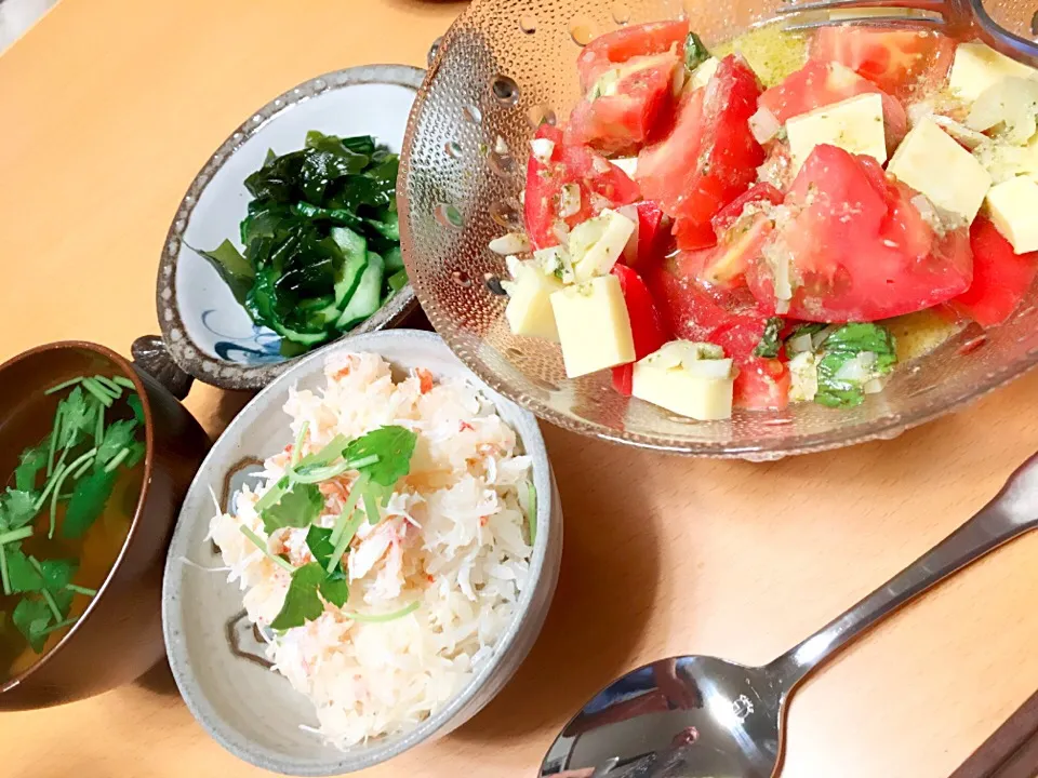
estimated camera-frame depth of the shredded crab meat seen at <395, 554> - 318 mm.
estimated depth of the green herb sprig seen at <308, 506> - 325 mm.
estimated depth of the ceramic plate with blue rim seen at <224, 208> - 417 mm.
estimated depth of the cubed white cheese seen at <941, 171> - 291 mm.
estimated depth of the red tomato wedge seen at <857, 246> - 285 mm.
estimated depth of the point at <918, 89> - 324 mm.
